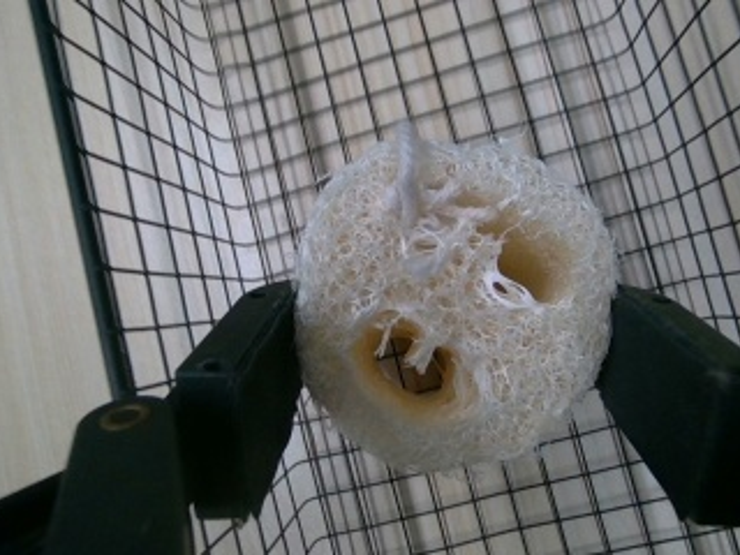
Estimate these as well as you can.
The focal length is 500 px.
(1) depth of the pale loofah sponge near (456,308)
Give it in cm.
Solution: 8.4
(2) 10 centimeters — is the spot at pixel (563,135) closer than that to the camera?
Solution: nope
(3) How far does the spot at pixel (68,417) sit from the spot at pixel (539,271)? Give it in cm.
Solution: 18.9
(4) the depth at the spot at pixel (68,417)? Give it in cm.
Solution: 19.7
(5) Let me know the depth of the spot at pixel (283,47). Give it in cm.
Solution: 18.6
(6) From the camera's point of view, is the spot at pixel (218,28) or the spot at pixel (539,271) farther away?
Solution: spot at pixel (218,28)
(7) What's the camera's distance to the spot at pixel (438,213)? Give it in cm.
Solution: 8.5
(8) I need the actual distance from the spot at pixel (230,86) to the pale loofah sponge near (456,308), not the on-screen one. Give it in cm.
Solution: 14.7
